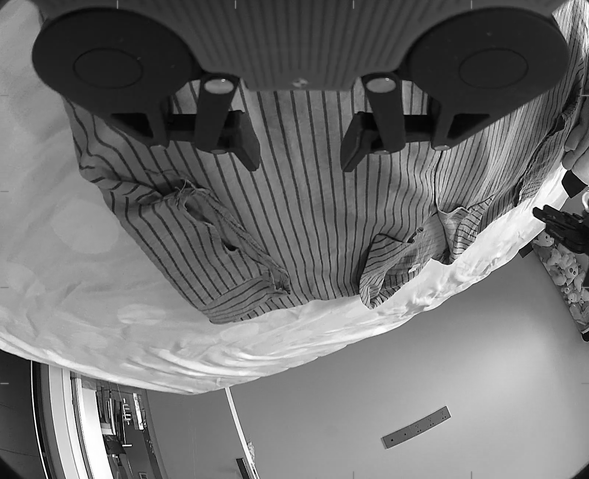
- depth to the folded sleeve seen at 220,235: 24.7 cm
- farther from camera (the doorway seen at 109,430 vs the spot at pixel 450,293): the doorway seen at 109,430
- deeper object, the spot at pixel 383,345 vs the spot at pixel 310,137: the spot at pixel 383,345
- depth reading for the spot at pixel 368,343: 154.4 cm
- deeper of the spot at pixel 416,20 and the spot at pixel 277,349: the spot at pixel 277,349
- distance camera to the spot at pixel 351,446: 123.4 cm
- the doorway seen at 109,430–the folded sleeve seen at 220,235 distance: 333.3 cm
